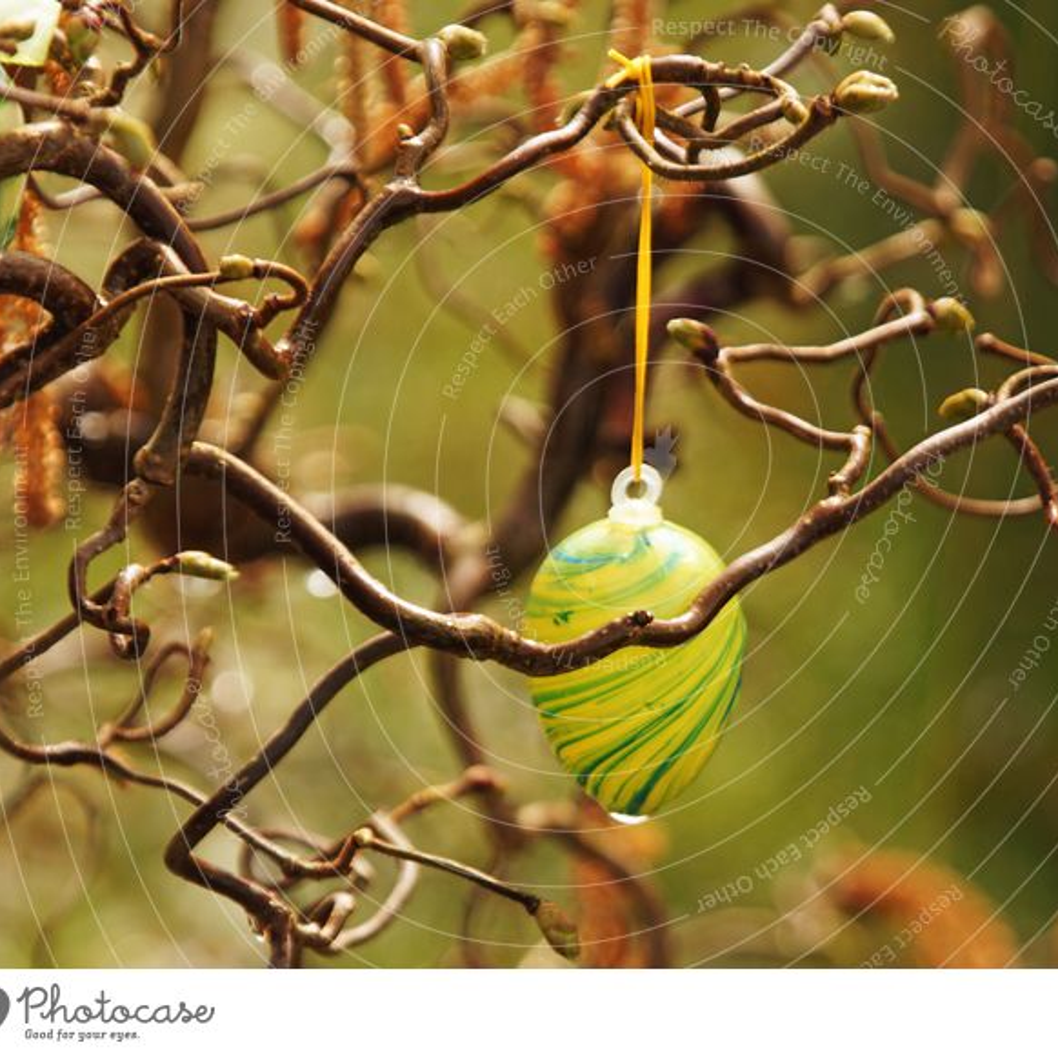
[request] The easter egg ornament located at column 611, row 578: how wide in inches? Return JSON.
[reply] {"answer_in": 1.6}
[request] Which object is bigger overall: the easter egg ornament located at column 611, row 578 or the yellow ribbon? Return JSON.
[reply] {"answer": "easter egg ornament"}
[request] What's the distance from my viewpoint to the yellow ribbon in inches? Return JSON.
[reply] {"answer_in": 18.5}
[request] Could you estimate how far the easter egg ornament located at column 611, row 578 is from the camera in inches? Return JSON.
[reply] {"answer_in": 18.0}
